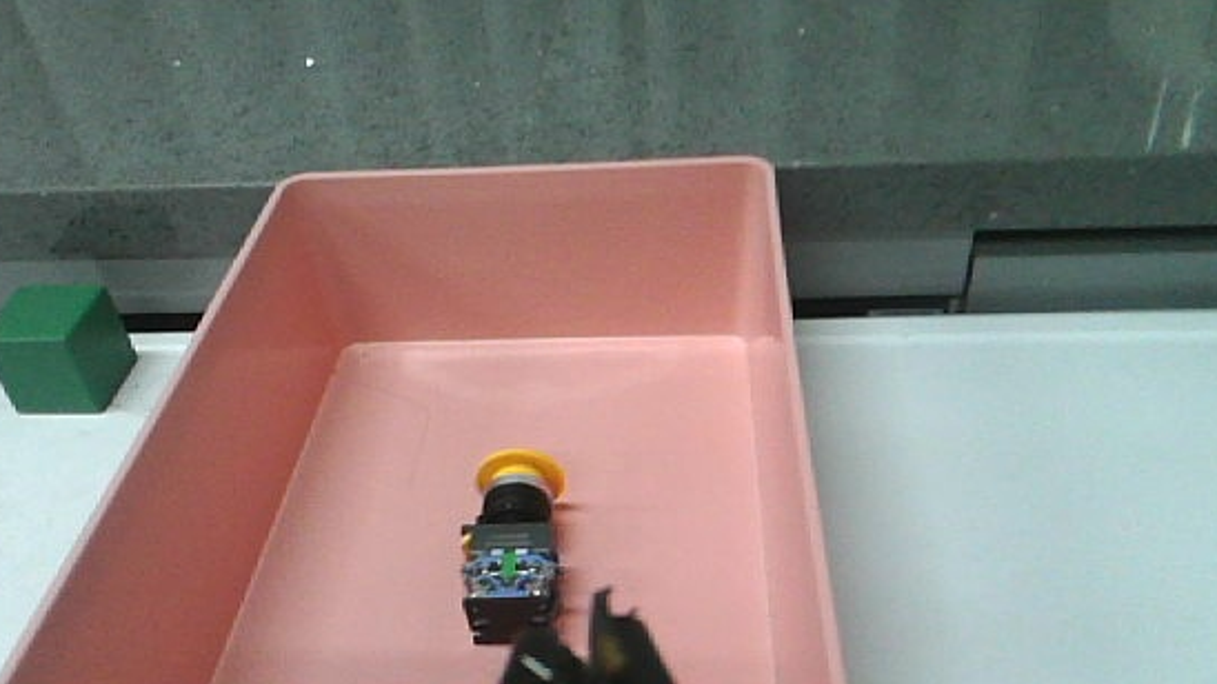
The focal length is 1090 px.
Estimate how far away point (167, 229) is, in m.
0.575
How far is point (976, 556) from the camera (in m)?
0.454
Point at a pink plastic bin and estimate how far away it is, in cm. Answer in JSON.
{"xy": [247, 676], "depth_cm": 43.4}
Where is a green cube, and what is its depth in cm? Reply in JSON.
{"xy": [61, 349], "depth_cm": 54.8}
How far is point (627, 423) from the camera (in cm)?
52.8
